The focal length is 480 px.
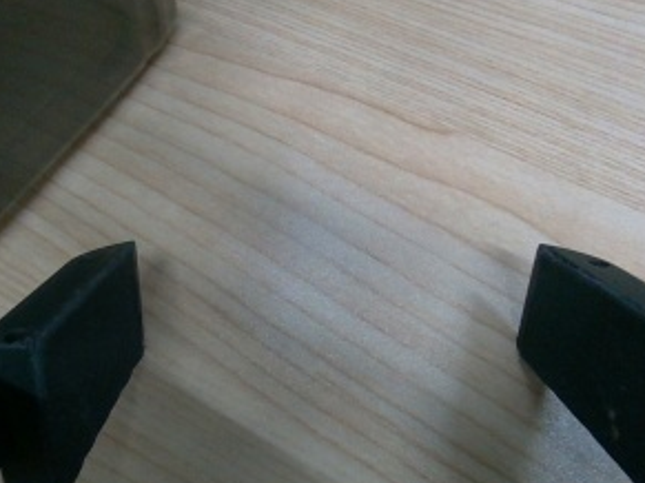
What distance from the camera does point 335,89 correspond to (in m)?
0.136

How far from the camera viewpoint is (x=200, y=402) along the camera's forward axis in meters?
0.093

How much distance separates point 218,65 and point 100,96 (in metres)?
0.034

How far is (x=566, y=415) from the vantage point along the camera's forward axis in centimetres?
9.8

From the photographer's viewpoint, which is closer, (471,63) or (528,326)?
(528,326)

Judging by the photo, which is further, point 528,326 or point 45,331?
point 528,326

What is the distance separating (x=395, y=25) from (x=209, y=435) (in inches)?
5.01

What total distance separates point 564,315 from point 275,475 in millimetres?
57

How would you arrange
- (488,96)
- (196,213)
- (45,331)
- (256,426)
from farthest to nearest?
(488,96) → (196,213) → (256,426) → (45,331)

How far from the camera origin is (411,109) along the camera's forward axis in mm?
134

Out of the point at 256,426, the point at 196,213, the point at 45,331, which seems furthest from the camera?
the point at 196,213

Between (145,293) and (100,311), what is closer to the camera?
(100,311)

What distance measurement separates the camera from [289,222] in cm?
11.4

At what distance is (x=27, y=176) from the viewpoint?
115 mm

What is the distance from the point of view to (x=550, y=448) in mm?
94

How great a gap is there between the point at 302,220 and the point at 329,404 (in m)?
0.043

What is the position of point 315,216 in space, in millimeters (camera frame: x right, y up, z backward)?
(-2, 6, -115)

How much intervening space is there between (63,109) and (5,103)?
0.016 m

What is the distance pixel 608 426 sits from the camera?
0.073 m

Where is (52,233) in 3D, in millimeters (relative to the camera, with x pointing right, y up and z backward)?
(-64, 2, -108)

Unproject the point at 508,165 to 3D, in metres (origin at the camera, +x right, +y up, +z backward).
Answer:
(0.047, 0.019, -0.127)

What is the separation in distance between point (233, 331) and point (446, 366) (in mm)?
45

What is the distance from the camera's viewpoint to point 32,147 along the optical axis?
0.119 m
